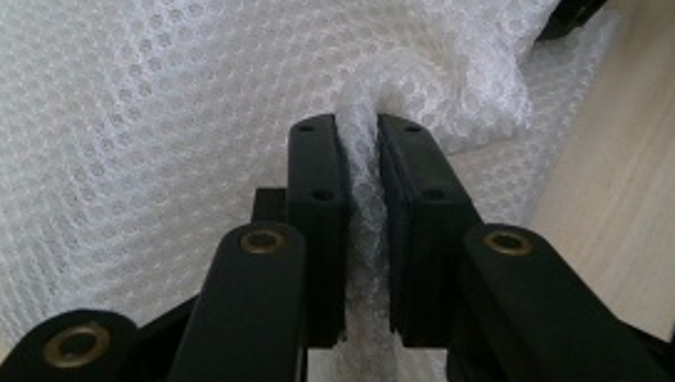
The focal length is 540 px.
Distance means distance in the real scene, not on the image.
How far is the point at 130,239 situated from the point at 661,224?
0.470ft

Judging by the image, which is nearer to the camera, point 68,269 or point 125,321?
point 125,321

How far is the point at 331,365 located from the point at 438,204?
0.127 ft

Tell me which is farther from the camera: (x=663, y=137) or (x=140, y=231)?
(x=663, y=137)

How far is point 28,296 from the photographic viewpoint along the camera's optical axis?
0.13 meters

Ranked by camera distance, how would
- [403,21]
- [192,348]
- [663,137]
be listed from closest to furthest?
1. [192,348]
2. [403,21]
3. [663,137]

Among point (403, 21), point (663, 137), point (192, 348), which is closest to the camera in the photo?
point (192, 348)

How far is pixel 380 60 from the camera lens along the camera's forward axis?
0.12 m

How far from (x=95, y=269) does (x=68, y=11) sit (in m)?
0.06

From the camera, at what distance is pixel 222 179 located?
0.413ft

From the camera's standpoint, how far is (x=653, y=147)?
0.530 feet

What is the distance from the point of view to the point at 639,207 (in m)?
0.16

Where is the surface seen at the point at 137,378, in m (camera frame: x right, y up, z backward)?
(-0.023, -0.021, -0.061)

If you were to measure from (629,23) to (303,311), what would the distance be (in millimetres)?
159

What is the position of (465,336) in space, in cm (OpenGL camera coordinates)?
(1.8, -2.0, -7.8)

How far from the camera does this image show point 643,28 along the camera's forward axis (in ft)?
0.56

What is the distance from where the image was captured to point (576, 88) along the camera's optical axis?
0.16 m

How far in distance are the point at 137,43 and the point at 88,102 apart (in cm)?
2.6

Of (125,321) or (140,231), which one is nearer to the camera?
(125,321)

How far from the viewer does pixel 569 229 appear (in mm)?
156

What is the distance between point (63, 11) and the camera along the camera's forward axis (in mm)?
129

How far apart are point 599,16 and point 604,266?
0.256 ft

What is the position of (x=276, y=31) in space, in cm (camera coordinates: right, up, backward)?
(-1.4, 3.6, -12.0)
